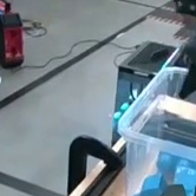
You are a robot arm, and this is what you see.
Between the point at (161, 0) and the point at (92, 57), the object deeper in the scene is the point at (161, 0).
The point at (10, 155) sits 2.1 m from the camera.
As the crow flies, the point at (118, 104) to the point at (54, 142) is 0.4 m.
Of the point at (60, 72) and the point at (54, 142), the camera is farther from the point at (60, 72).
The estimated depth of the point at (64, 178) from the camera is 1.9 m.
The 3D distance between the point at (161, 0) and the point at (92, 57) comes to 2.3 m.
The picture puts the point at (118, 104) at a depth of 2.1 m.
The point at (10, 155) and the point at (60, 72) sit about 1.1 m from each other.
